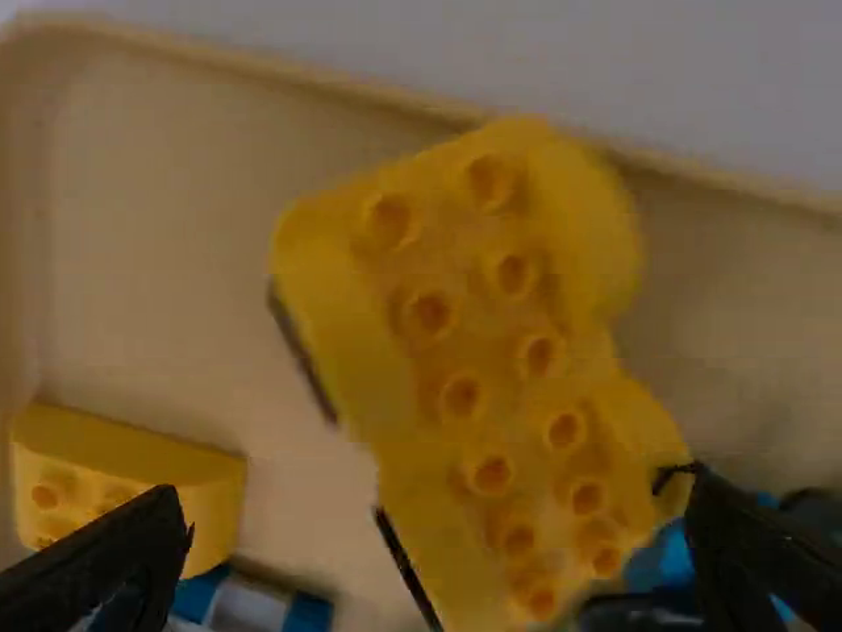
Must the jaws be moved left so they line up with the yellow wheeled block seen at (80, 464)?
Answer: yes
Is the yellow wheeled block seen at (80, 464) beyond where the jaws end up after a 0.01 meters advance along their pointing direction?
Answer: yes
